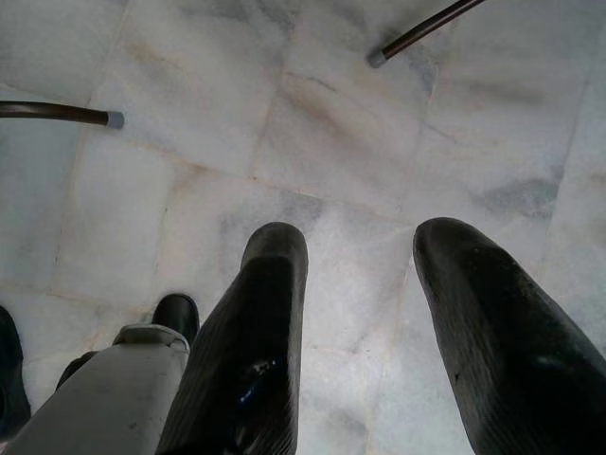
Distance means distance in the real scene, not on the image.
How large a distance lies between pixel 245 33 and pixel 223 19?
0.142 ft

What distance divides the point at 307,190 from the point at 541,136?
51.3cm

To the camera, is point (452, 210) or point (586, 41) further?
point (586, 41)

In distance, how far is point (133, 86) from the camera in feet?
2.047

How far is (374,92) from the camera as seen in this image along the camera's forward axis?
0.707m

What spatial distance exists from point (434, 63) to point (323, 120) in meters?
0.256

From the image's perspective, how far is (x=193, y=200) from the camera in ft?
2.062

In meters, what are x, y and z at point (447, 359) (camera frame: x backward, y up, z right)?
(-0.083, -0.030, 0.031)

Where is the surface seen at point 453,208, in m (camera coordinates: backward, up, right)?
(-0.724, 0.024, 0.279)

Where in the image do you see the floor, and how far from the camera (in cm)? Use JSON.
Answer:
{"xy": [312, 124], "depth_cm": 67.9}

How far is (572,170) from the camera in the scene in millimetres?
798

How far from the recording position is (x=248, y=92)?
66.0 cm

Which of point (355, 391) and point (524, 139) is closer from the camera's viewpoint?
point (355, 391)

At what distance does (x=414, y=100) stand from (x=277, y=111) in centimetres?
26.2

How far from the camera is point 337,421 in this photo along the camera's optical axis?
64.8cm

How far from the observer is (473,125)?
2.462 ft

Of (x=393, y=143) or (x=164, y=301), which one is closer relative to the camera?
(x=164, y=301)

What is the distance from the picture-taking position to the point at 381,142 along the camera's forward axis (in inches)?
27.64
